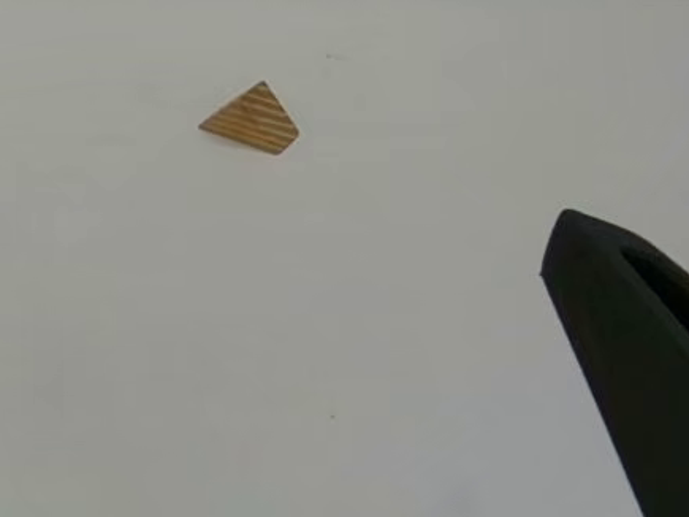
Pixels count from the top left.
**Is the point at <149, 135> at a shallower depth than the point at <456, 54>?**
Yes.

**Give me the depth of the point at <406, 64>.**
24.5 inches.

**Is it the point at <675, 73> or the point at <175, 146> that's farther from the camera?**
The point at <675, 73>.

**What's the camera depth reading for the point at <59, 76>?**
22.5 inches.

**Where along the depth axis is the point at <585, 129>, counting from the camera?**
22.9 inches.

